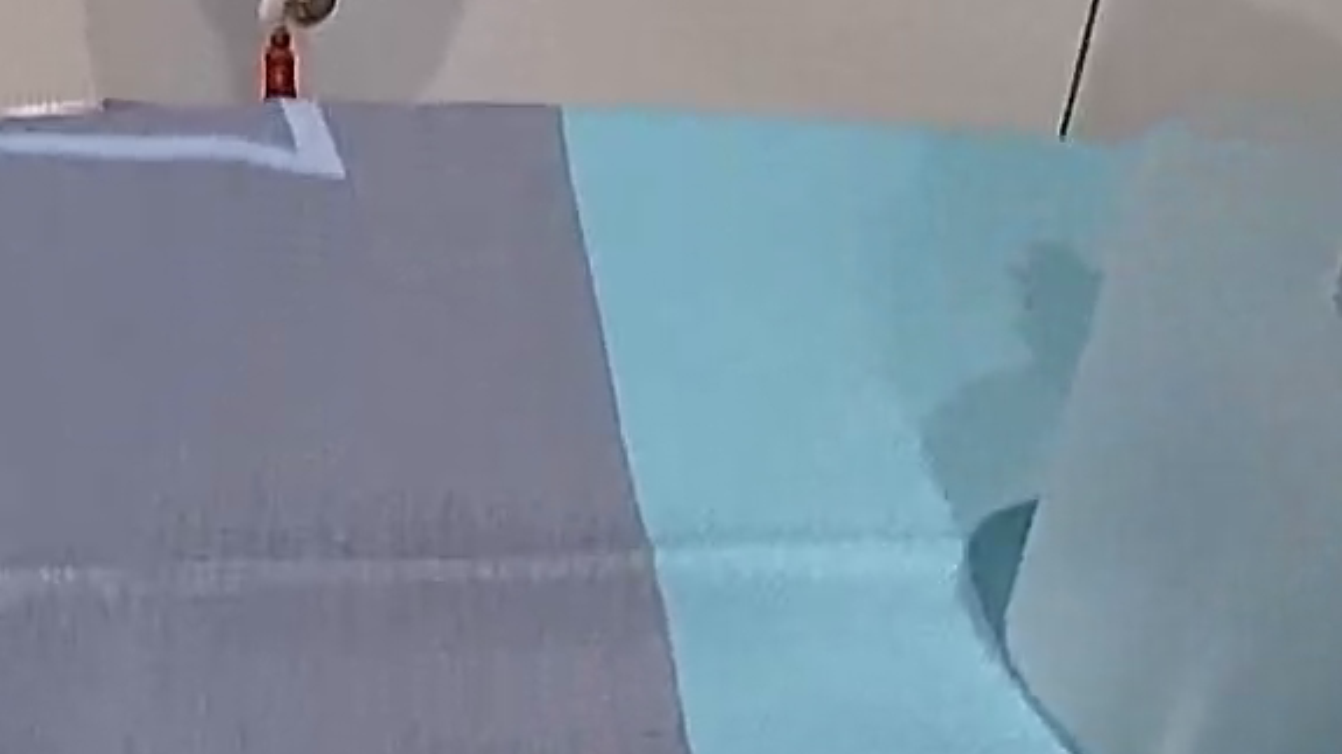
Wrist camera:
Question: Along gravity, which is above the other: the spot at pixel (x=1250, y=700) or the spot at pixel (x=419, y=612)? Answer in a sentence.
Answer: Of the spot at pixel (x=1250, y=700) and the spot at pixel (x=419, y=612), the spot at pixel (x=1250, y=700) is higher.

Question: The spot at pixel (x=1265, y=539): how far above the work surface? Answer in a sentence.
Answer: The spot at pixel (x=1265, y=539) is 56 mm above the work surface.

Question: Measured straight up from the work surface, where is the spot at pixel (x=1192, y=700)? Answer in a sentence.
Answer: Relative to the work surface, the height of the spot at pixel (x=1192, y=700) is 24 mm.

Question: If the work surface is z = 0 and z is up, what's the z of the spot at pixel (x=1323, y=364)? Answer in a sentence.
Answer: The spot at pixel (x=1323, y=364) is 85 mm above the work surface.

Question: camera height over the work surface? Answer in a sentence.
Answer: The lens's height over the work surface is 168 mm.

